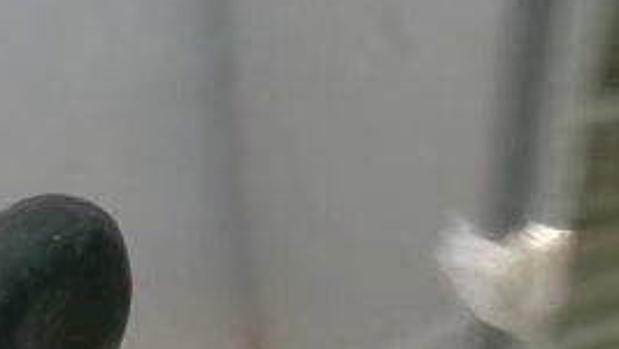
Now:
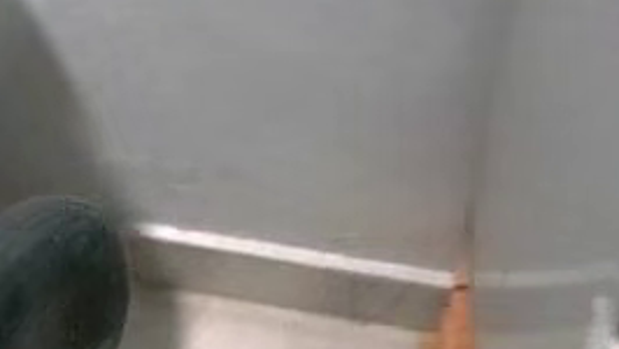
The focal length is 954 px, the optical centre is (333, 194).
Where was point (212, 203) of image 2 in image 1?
out of view
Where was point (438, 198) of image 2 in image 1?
[218, 340]
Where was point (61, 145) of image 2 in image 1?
out of view
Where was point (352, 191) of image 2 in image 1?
out of view
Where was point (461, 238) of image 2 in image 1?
out of view
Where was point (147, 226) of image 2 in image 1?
out of view
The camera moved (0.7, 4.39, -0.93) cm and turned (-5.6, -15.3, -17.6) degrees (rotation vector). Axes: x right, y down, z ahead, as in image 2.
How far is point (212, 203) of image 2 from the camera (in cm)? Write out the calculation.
In image 1: out of view, so can't triangulate
Depth: about 97.3 cm
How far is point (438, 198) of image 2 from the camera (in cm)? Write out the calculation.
In image 1: (218, 340)
Lens distortion: small
Without the rotation = (218, 340) rotated by (5.6, 15.3, 17.6) degrees = (446, 244)
Shift in y = 244 - 198 = 46 px
Pixels from centre = 244 - 194 = 50 px
Depth = (focal length * move down - pixels from centre * move ahead) / shift = (954 * 4.39 - 50 * (-0.93)) / 46 = (4188.06 - (-46.5)) / 46 = 4234.56 / 46 = 92.1 cm
